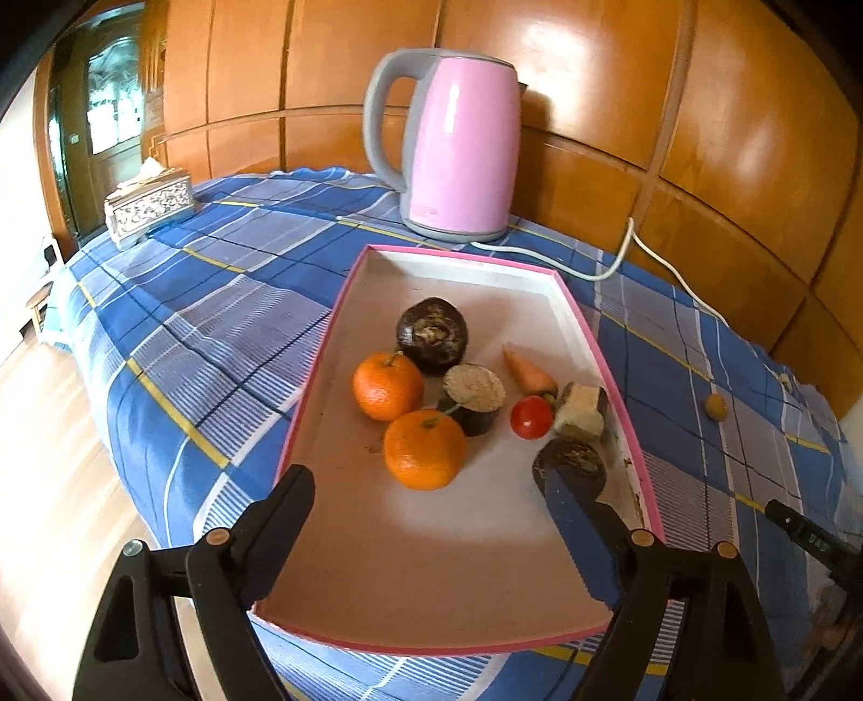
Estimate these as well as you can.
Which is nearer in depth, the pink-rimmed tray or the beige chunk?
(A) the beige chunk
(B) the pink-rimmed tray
(A) the beige chunk
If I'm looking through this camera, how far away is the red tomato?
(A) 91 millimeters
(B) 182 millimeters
(B) 182 millimeters
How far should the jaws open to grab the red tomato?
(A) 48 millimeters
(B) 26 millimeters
(B) 26 millimeters
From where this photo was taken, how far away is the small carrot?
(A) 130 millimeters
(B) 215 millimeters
(B) 215 millimeters
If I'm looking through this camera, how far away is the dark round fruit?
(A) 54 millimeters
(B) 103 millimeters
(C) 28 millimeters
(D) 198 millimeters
(D) 198 millimeters
